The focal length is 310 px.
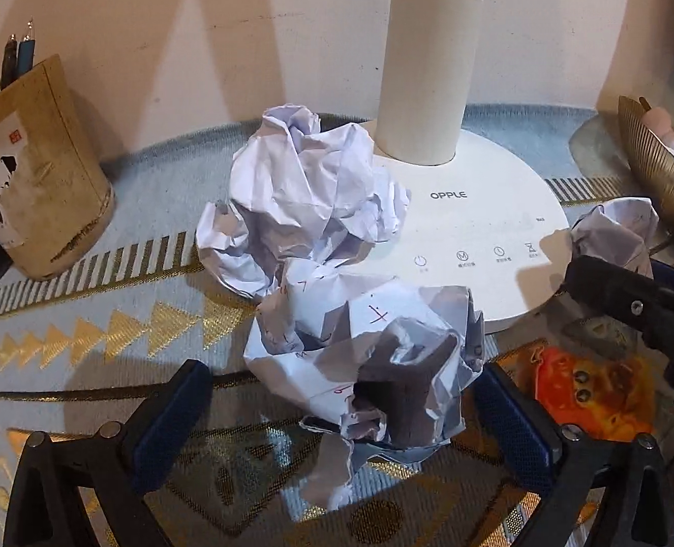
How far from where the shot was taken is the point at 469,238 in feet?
0.45

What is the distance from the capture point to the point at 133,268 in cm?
15.1

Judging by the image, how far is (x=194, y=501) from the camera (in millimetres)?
86

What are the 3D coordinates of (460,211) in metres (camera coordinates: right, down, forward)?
(0.063, -0.032, 0.149)

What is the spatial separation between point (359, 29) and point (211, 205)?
16.1cm

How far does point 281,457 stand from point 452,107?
0.596ft

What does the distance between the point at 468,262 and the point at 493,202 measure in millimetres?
50

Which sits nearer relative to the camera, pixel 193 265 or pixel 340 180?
pixel 340 180

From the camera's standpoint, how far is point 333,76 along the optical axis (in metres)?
0.20

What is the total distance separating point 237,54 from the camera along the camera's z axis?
0.540ft

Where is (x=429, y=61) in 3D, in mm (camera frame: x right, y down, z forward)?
(44, -103, 122)

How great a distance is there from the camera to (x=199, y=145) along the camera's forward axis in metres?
0.21

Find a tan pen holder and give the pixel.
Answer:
(33,174)

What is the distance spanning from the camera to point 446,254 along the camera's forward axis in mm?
133

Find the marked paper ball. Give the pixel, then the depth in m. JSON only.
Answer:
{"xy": [369, 362], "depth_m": 0.075}

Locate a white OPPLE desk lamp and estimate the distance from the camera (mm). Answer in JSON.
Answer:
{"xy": [470, 220], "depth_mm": 145}

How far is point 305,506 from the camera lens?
88mm

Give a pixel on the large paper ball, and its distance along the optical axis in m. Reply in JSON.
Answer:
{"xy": [308, 194], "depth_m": 0.098}

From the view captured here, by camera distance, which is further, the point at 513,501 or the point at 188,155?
the point at 188,155

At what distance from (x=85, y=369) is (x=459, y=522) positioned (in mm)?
179

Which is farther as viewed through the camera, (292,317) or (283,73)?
(283,73)
